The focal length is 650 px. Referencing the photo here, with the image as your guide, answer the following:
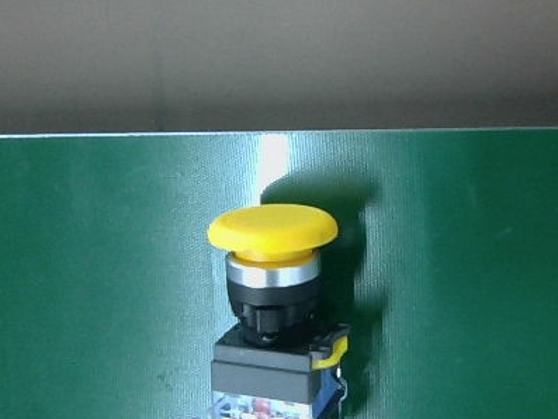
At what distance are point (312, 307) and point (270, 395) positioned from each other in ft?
0.098

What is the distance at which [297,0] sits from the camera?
0.926ft

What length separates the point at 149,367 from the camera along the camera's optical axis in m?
0.251

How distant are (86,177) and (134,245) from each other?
0.031 meters

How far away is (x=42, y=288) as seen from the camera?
0.871ft

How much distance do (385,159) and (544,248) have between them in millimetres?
56

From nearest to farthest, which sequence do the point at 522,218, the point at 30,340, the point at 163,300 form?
the point at 522,218 < the point at 163,300 < the point at 30,340

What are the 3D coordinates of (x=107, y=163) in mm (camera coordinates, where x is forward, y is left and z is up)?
(247, 62, 17)

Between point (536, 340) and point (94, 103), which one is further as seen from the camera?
point (94, 103)

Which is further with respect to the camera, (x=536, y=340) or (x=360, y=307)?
(x=360, y=307)

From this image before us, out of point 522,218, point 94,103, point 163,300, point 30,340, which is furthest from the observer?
point 94,103

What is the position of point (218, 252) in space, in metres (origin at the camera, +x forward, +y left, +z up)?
(0.234, 0.021, -0.015)

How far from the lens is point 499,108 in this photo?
255mm

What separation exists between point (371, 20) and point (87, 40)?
0.141 metres

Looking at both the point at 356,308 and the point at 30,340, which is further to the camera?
the point at 30,340

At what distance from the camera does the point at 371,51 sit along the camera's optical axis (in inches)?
10.72

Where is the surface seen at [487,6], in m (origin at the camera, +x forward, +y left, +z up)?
(0.252, -0.083, 0.081)

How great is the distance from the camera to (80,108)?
0.330m

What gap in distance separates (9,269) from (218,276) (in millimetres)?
92

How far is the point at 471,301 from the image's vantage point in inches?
7.95

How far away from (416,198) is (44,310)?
154mm

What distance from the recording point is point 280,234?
0.637 feet

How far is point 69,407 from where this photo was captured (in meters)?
0.266
